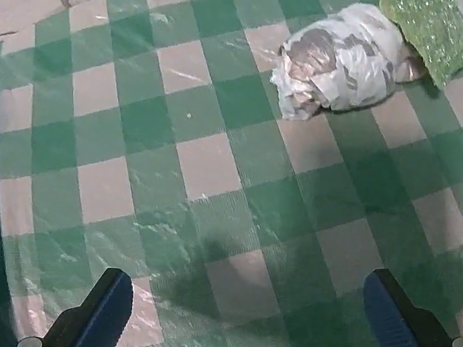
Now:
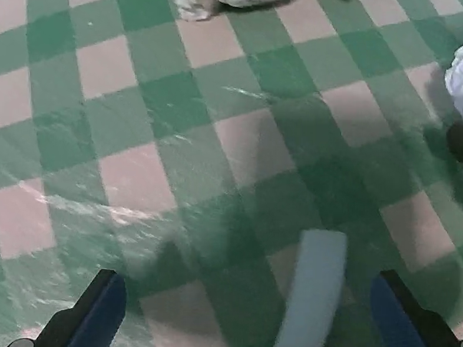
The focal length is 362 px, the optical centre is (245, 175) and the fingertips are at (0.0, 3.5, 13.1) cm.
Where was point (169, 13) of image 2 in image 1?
[269, 111]
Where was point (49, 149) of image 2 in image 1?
[154, 248]
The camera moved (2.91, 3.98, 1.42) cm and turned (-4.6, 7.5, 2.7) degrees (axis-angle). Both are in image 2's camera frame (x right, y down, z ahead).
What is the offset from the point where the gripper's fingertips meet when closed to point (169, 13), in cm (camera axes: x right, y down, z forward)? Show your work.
Match in image 1: (269, 111)
Lens distortion: too large to triangulate
Depth by eye ≈ 19.4 cm
Right of the camera ≈ -4.5 cm
Down from the camera ≈ -9.5 cm
Offset = (right, down, depth) - fingertips = (-4.5, -9.5, 19.4) - (0.0, 3.5, 13.1) = (-4.5, -13.0, 6.3) cm
Would closing now pinch that exact spot? no
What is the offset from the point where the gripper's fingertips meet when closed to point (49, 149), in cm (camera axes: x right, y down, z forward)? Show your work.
Match in image 1: (154, 248)
Lens distortion: too large to triangulate
Depth by eye ≈ 16.1 cm
Right of the camera ≈ -9.8 cm
Down from the camera ≈ -1.3 cm
Offset = (right, down, depth) - fingertips = (-9.8, -1.3, 16.1) - (0.0, 3.5, 13.1) = (-9.8, -4.8, 3.0) cm
Would closing now pinch that exact spot? no
